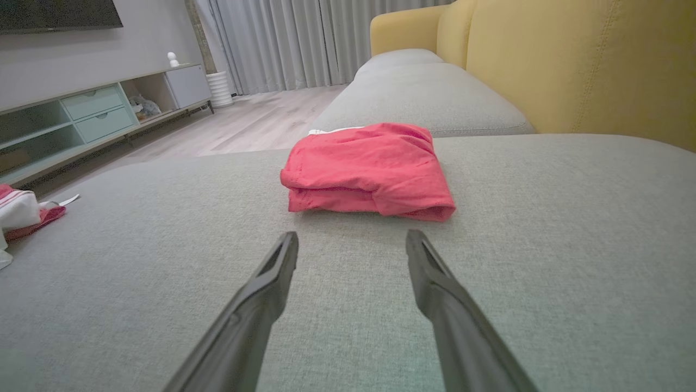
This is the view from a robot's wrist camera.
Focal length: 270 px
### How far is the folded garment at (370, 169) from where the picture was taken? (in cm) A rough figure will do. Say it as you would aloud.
twenty-four centimetres

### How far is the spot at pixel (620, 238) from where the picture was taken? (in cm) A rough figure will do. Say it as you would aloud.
twenty centimetres

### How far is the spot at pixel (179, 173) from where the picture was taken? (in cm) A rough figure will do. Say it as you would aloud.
forty-three centimetres

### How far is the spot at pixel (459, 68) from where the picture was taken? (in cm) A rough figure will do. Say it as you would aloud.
one hundred eighteen centimetres

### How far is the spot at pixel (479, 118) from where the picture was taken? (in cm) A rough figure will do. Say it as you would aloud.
fifty-nine centimetres

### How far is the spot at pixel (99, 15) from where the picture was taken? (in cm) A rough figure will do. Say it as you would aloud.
one hundred ninety-two centimetres

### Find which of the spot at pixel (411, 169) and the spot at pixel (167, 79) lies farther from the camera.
the spot at pixel (167, 79)

